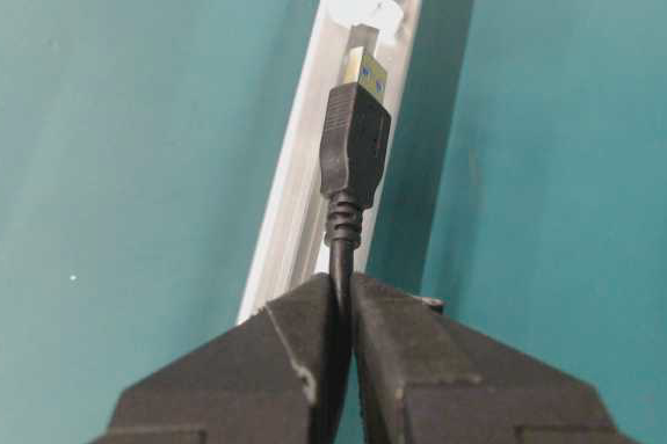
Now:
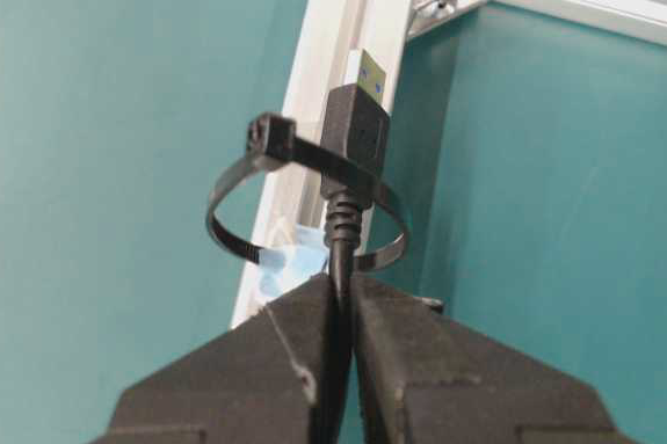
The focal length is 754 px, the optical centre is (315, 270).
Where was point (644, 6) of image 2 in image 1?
out of view
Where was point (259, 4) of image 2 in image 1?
out of view
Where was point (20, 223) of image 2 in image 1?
out of view
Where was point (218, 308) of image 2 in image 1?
[291, 56]
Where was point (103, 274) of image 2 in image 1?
[193, 23]
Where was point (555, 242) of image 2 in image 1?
[582, 21]
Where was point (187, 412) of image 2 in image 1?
on the gripper
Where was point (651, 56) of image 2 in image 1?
out of view
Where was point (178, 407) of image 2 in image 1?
on the gripper
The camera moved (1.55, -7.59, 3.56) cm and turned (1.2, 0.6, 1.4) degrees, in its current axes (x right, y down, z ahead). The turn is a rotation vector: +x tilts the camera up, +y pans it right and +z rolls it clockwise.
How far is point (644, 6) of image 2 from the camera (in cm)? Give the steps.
Same point in image 1: out of view, so can't triangulate
Depth ~ 25.7 cm
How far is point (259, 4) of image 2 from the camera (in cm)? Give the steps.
Same point in image 1: out of view, so can't triangulate
Depth ~ 25.2 cm
